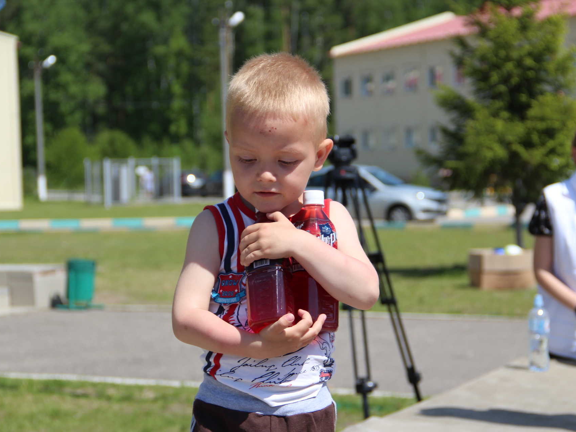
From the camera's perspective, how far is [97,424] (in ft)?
14.8

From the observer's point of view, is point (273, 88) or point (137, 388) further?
point (137, 388)

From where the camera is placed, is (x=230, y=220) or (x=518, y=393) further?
(x=518, y=393)

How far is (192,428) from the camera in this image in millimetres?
1975

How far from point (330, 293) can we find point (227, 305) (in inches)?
11.0

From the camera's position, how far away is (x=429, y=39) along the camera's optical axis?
43691 mm

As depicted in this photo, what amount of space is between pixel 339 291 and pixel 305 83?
1.70 ft

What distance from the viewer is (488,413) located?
12.3 ft

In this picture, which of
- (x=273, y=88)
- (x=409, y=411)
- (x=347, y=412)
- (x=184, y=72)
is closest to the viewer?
(x=273, y=88)

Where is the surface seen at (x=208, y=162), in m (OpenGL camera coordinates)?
(-6.70, 4.48, -58.91)

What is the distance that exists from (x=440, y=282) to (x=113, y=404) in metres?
7.26

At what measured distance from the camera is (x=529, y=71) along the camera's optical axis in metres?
12.0

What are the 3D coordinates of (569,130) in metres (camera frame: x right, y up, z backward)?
(4.75, 1.44, -11.79)

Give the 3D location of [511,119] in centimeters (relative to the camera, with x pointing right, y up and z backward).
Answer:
(389, 168, -1215)

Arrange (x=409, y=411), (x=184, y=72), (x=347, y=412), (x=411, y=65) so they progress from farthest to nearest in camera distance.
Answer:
(x=184, y=72), (x=411, y=65), (x=347, y=412), (x=409, y=411)

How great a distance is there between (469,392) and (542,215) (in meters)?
1.15

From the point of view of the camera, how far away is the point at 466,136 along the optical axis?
1200cm

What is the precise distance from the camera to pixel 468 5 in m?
12.8

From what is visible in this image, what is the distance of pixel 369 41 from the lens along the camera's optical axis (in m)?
49.3

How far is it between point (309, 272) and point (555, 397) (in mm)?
2849

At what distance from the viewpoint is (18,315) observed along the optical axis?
880 cm

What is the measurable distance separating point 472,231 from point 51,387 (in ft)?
52.5

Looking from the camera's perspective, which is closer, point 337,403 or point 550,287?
point 550,287
